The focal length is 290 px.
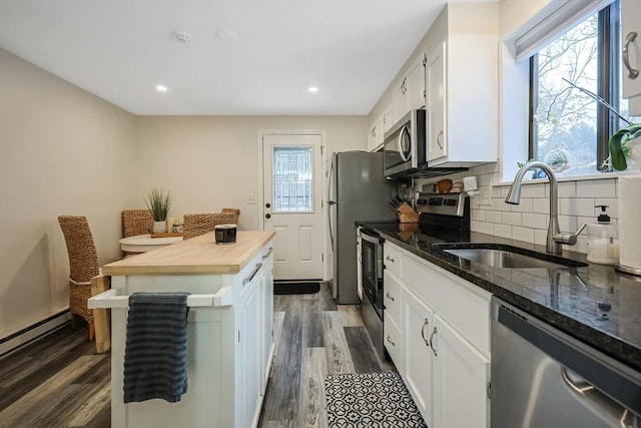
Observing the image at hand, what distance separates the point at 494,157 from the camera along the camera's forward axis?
178 centimetres

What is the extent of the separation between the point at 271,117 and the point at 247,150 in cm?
57

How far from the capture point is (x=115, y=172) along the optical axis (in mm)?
3564

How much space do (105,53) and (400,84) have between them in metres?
2.50

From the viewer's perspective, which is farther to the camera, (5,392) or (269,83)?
(269,83)

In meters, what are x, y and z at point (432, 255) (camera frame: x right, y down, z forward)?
(0.46, 0.17, 1.20)

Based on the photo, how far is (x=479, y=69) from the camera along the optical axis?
1.78m

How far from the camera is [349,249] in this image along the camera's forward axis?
3232mm

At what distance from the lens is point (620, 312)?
23.1 inches

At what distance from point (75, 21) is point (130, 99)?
158cm

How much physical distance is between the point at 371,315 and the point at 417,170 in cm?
125

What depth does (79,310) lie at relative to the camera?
7.98 ft

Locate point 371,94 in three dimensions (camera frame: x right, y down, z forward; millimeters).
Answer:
(578, -1362, 3316)

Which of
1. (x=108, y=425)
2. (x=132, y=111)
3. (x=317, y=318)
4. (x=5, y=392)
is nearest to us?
(x=108, y=425)

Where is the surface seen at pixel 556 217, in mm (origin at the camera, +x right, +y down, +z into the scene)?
(1019, 13, 1254)

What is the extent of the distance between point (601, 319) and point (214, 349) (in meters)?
1.09

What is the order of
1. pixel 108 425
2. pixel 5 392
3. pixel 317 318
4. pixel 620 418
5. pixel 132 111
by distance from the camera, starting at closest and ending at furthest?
pixel 620 418 < pixel 108 425 < pixel 5 392 < pixel 317 318 < pixel 132 111

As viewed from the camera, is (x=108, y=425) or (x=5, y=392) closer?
(x=108, y=425)

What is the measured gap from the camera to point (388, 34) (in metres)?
2.14

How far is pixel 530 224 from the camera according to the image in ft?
4.99

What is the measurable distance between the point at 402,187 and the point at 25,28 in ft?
11.0

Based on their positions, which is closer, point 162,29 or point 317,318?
point 162,29

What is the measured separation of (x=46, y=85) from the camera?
2623mm
